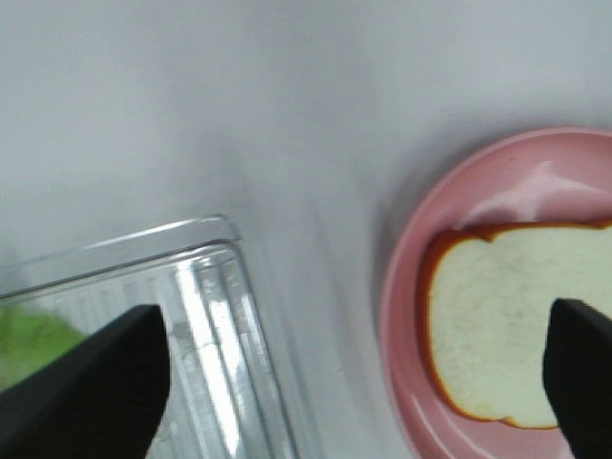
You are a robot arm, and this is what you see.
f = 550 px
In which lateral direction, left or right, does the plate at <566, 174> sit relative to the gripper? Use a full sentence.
Measured against the claw, the plate at <566, 174> lies right.
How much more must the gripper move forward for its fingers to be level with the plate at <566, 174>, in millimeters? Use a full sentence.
Depth-wise, along the approach, the plate at <566, 174> lies in front of the fingers by 182 mm.
